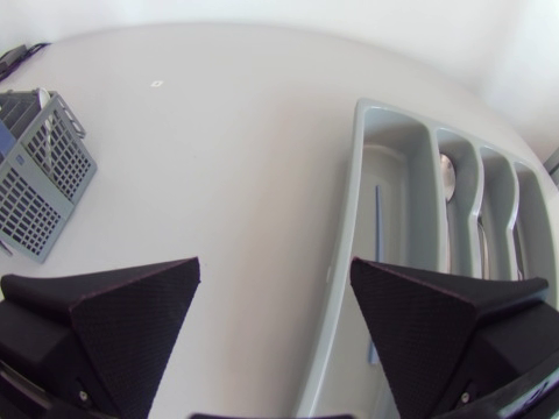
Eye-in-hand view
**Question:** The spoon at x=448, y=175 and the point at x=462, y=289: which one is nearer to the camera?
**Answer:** The point at x=462, y=289 is closer to the camera.

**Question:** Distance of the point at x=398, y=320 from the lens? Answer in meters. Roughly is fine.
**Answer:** Around 0.07m.

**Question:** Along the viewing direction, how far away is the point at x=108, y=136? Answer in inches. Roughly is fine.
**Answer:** Looks like 12in.

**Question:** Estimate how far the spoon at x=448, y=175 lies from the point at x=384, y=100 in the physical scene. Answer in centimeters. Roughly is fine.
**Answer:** I get 16cm.

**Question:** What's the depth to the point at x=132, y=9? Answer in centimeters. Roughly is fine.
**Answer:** Its depth is about 47cm.

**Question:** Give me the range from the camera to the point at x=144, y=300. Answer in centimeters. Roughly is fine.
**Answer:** It's roughly 6cm from the lens.

